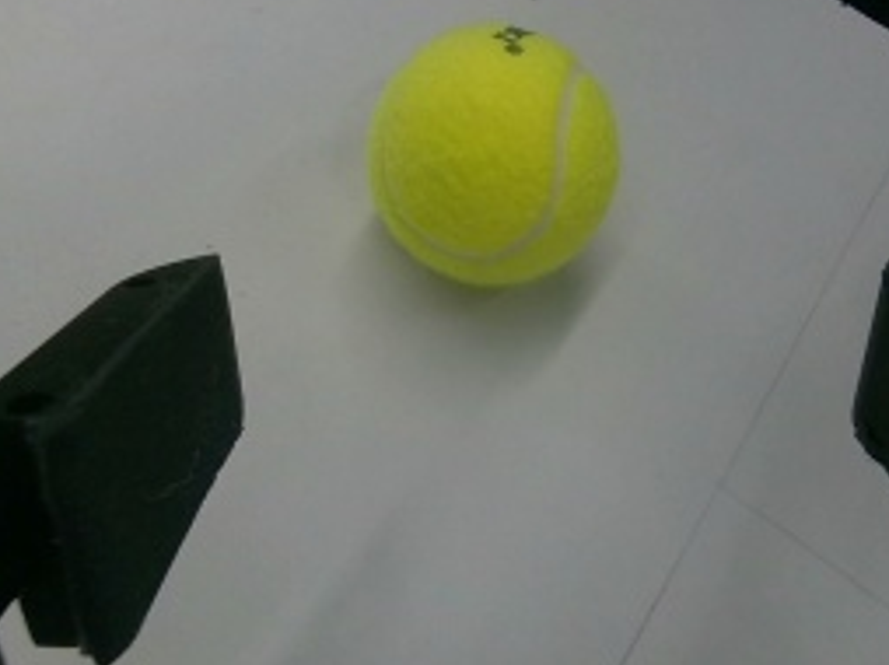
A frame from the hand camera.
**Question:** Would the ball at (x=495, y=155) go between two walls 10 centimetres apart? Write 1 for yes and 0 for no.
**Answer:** 1

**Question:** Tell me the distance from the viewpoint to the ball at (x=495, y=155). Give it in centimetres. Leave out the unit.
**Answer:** 17.4

